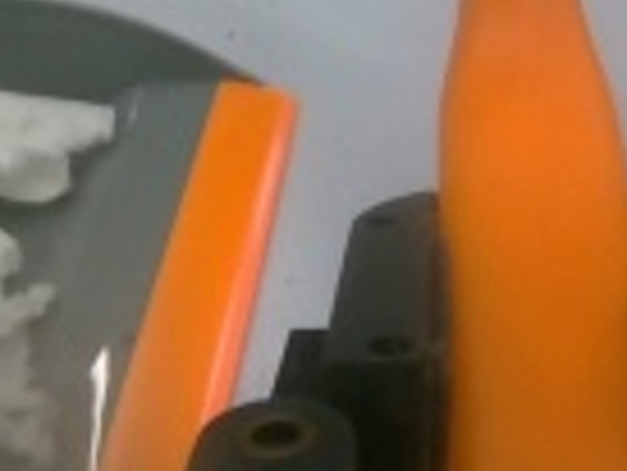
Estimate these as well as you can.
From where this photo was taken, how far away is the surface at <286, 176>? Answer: 203 millimetres
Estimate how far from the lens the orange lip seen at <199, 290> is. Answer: 179 millimetres
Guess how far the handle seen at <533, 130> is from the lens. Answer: 119 millimetres
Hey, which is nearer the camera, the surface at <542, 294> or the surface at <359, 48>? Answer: the surface at <542, 294>
